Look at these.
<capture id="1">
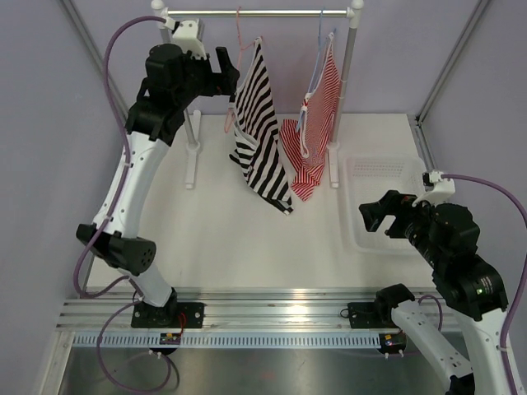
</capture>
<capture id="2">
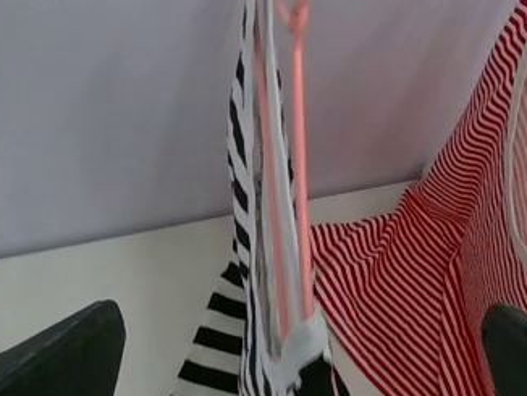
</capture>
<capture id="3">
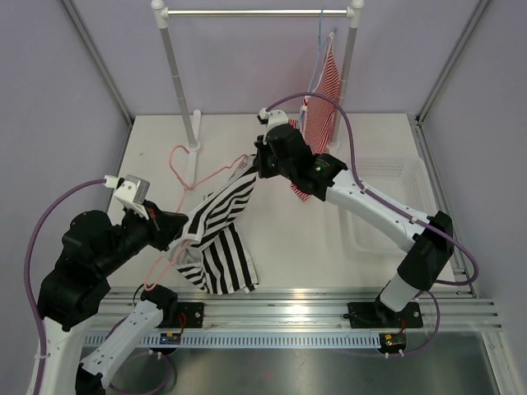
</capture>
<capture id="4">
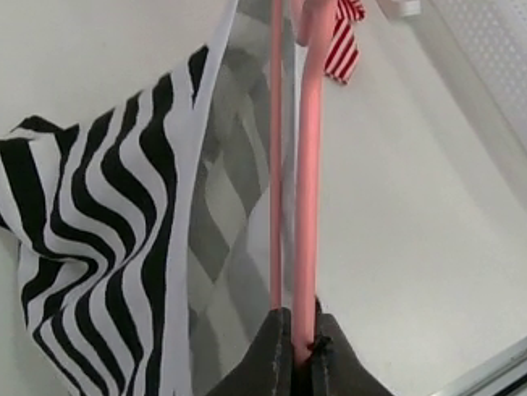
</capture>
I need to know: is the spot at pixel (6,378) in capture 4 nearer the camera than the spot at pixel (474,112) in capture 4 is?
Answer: Yep.
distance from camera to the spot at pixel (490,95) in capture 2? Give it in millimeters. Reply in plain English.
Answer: Seen from the camera, the spot at pixel (490,95) in capture 2 lies at a depth of 513 millimeters.
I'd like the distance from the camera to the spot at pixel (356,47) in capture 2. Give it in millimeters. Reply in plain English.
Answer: The camera is separated from the spot at pixel (356,47) in capture 2 by 554 millimeters.
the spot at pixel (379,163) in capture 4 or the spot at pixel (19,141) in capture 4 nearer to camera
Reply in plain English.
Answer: Of the spot at pixel (379,163) in capture 4 and the spot at pixel (19,141) in capture 4, nearest the camera position is the spot at pixel (19,141) in capture 4.
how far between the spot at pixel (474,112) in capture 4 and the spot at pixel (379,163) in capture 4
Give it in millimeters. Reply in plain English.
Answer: The Euclidean distance from the spot at pixel (474,112) in capture 4 to the spot at pixel (379,163) in capture 4 measures 139 millimeters.
